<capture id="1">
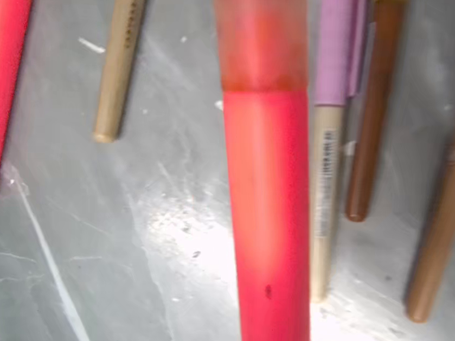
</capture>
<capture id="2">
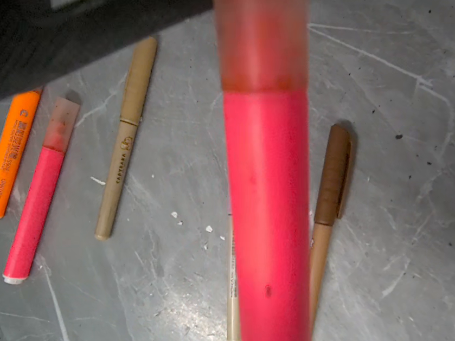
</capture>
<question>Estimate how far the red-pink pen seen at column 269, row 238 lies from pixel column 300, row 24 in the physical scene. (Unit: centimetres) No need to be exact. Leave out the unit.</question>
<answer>4</answer>
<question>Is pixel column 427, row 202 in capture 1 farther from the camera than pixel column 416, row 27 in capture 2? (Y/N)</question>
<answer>N</answer>
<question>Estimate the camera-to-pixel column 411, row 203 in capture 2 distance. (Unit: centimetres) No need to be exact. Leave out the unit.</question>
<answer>21</answer>
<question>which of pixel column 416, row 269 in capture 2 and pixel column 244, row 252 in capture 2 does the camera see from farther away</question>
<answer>pixel column 416, row 269 in capture 2</answer>
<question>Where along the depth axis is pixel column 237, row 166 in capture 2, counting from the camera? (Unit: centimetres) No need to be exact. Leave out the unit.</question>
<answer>7</answer>
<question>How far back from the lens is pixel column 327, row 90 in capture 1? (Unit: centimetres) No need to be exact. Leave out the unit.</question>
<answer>14</answer>
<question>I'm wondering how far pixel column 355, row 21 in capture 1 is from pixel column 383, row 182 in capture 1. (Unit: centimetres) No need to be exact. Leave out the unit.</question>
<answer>6</answer>
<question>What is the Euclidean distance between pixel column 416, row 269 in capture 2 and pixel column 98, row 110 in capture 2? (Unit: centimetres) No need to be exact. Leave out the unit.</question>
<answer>24</answer>
